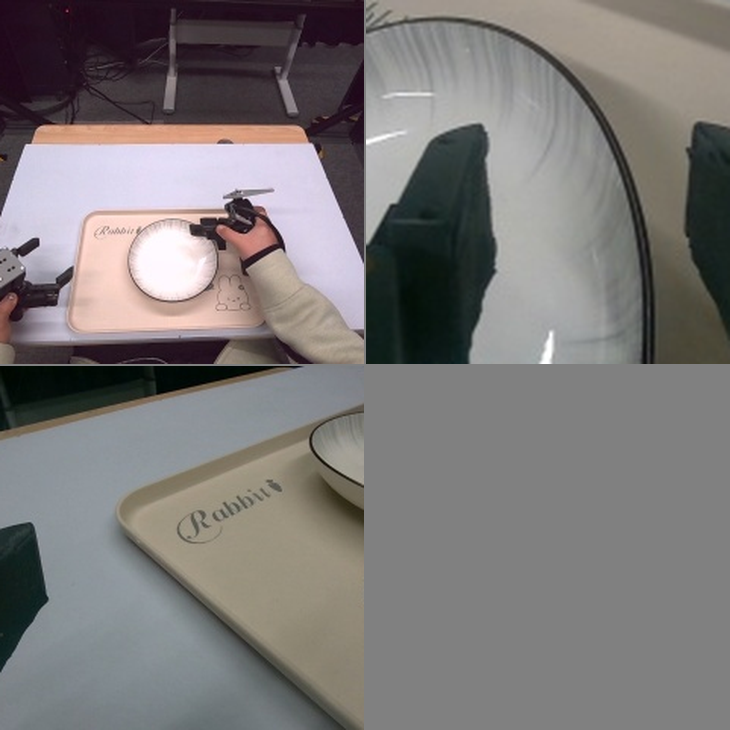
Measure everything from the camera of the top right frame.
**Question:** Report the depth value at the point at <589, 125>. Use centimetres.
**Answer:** roughly 12.5 cm

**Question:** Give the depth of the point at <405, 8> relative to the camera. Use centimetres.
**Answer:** roughly 22.6 cm

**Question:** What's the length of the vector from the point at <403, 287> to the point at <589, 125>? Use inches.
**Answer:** roughly 2.5 in

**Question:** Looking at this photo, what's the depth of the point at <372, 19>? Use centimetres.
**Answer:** roughly 23.4 cm

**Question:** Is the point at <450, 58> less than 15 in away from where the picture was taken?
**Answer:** yes

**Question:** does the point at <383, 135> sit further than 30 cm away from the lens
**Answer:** no

